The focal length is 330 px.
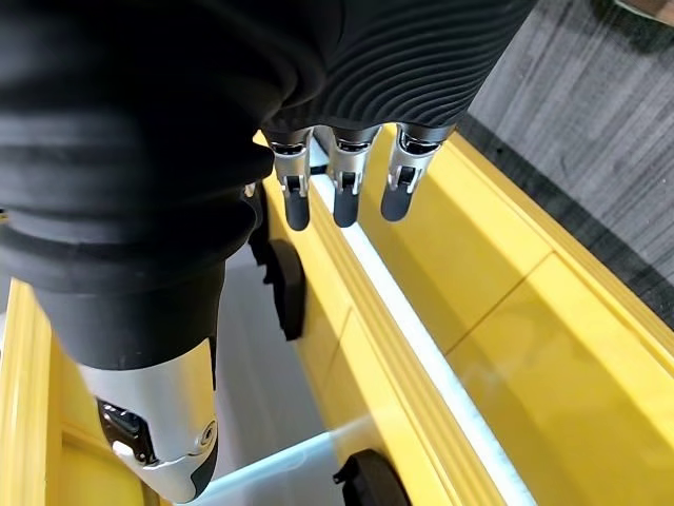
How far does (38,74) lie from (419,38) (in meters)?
0.069

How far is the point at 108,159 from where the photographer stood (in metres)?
0.049

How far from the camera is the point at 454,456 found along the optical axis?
12.33 inches

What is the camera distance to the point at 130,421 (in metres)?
0.078

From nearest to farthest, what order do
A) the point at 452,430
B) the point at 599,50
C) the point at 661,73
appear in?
the point at 452,430 < the point at 661,73 < the point at 599,50

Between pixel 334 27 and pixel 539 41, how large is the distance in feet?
2.885

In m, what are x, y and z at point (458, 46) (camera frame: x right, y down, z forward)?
(0.031, -0.049, 0.074)

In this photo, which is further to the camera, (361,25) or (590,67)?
(590,67)

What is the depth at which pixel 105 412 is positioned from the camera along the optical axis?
7.7 centimetres

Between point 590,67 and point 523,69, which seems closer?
point 590,67

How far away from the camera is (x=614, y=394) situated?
1.627 ft

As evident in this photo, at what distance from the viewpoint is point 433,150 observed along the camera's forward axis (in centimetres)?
12.4

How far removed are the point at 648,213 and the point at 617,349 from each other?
0.855 feet

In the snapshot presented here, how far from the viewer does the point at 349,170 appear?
16.1cm

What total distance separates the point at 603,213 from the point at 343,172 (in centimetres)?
70.8

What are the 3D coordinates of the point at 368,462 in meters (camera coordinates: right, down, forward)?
(0.058, 0.238, 0.411)

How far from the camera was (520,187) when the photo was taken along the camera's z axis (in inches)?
31.04

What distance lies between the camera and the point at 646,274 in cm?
58.7

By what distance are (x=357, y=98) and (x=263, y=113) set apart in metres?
0.033

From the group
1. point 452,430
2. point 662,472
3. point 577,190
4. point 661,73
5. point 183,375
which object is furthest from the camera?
point 577,190

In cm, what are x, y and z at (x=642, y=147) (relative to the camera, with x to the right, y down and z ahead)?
(53.8, -20.4, 54.9)

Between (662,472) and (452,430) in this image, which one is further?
(662,472)

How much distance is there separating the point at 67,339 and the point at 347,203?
0.142 metres
